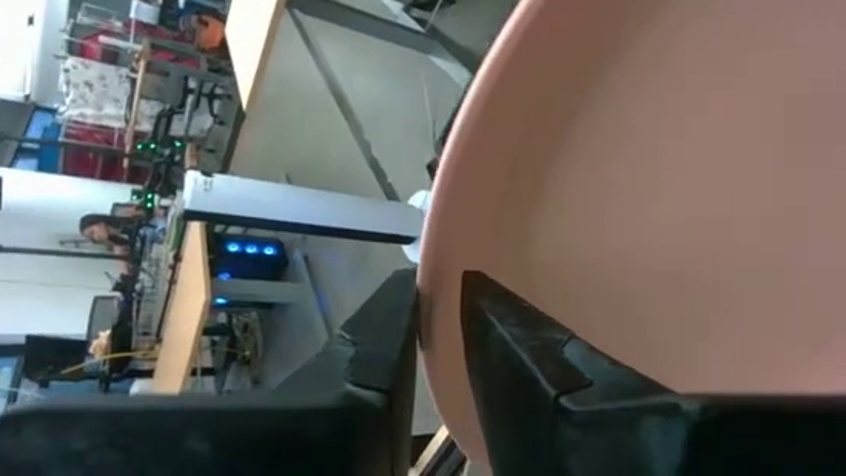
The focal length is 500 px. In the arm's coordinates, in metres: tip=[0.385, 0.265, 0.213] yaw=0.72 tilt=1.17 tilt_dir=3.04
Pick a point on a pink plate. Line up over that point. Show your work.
Pink plate: pixel (658, 188)
Going straight down, the gripper lands at: (567, 308)
Offset right in the image ≈ 0.025 m
Offset up in the image ≈ 0.027 m
Image right, in the arm's axes = (cos(yaw), sin(yaw)) = (cos(0.72), sin(0.72)) = (0.752, 0.659)
Image up, in the arm's axes = (-sin(yaw), cos(yaw)) = (-0.659, 0.752)
Move = offset right × image right + offset up × image up = 0.025 × (0.752, 0.659) + 0.027 × (-0.659, 0.752) = (0.001, 0.037) m
Target = tip + move = (0.385, 0.265) + (0.001, 0.037) = (0.386, 0.302) m
Distance to move = √(0.001² + 0.037²) = 0.037 m
Lined up to begin with (within 0.02 m)? 0.037 ≥ 0.02, so no
